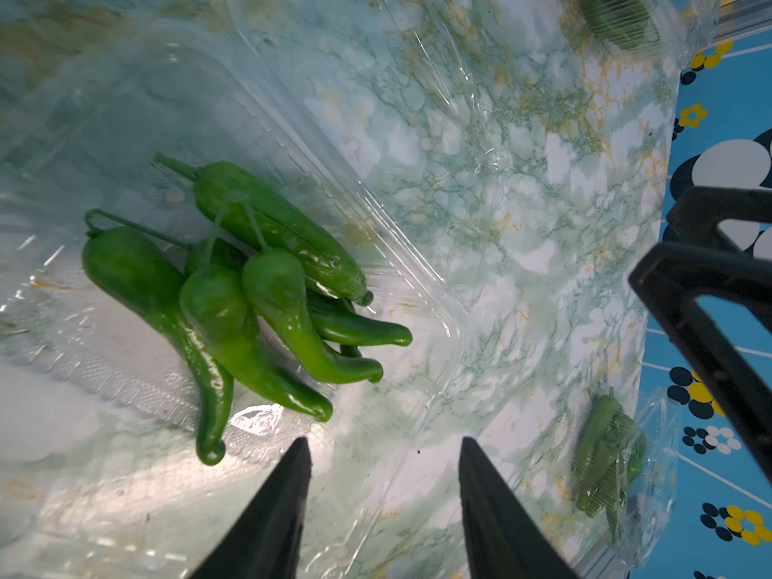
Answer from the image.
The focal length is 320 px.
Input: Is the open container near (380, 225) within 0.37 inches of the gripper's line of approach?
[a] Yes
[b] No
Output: [b] No
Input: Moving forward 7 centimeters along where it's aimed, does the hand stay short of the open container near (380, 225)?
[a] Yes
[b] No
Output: [a] Yes
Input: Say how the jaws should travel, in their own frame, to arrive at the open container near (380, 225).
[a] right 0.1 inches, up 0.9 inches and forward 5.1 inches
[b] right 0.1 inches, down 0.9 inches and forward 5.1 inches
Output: [a] right 0.1 inches, up 0.9 inches and forward 5.1 inches
